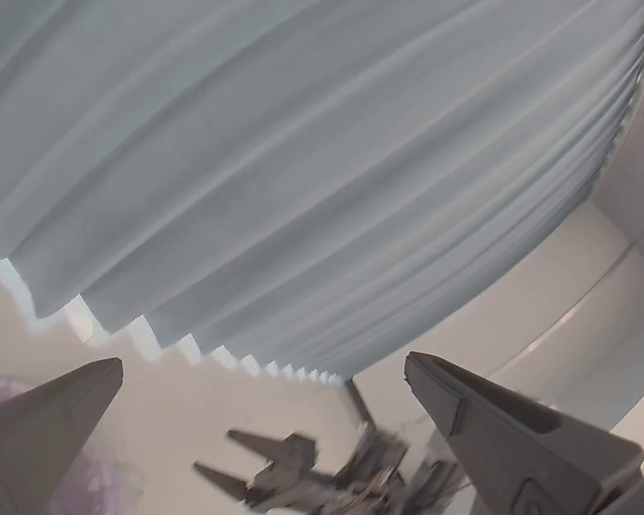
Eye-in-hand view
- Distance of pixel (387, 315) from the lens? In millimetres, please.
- Its depth is about 1588 millimetres.
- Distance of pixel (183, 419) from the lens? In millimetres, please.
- Its depth is about 763 millimetres.
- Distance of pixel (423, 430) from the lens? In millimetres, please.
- Its depth is about 2382 millimetres.
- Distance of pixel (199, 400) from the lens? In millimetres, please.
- Its depth is about 874 millimetres.
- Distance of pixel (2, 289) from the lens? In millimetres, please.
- Its depth is about 408 millimetres.
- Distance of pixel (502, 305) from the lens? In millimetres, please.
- Its depth is about 2453 millimetres.
